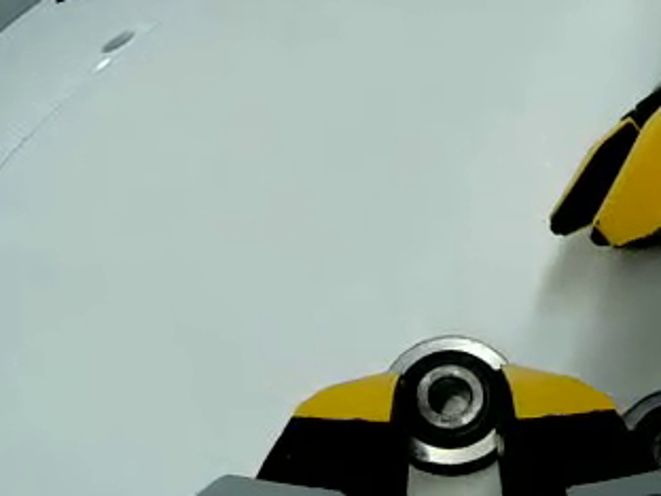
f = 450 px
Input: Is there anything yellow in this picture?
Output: Yes, there is.
Input: i need the depth for point 378,196
Output: 201 mm.
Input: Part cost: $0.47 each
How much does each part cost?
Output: $0.47 each
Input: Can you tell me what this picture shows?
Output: A yellow and black gripper holds a round metal and black part with a hole in its middle over a plain pale surface, with another yellow and black object at the right.
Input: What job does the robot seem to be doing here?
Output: It seems to be gripping a small round part to pick it up or place it.
Input: i need the depth for the held wheel at 452,399
Output: 130 mm.
Input: Depth difference? point 223,386 vs. point 458,473.
Output: 42 mm.
